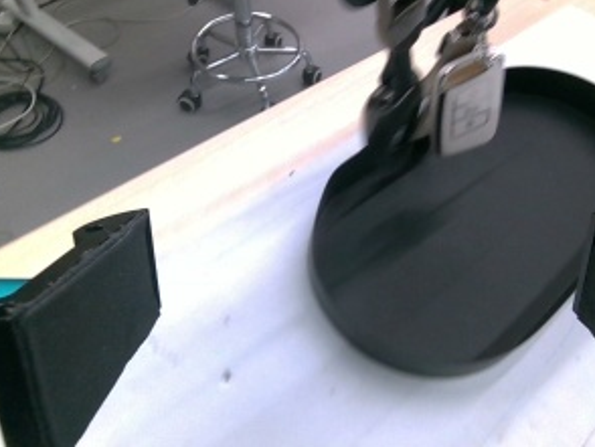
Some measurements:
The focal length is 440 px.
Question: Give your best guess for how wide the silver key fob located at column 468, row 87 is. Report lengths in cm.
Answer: 3.4 cm

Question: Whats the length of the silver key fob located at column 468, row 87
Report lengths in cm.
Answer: 5.2 cm

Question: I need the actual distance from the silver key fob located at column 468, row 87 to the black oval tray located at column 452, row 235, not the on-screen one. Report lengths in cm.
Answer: 11.3 cm

